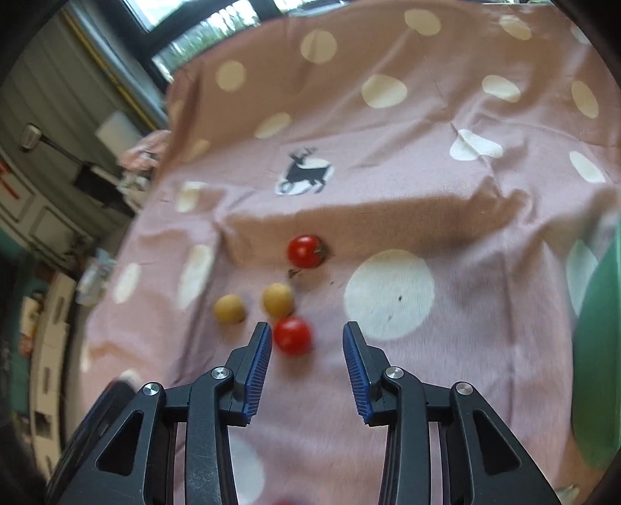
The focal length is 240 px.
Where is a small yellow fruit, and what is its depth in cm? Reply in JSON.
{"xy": [279, 302], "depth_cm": 17.5}
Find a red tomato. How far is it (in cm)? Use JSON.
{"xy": [292, 332], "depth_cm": 15.6}
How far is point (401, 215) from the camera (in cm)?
16.8
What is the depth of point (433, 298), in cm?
15.1
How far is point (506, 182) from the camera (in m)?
0.13
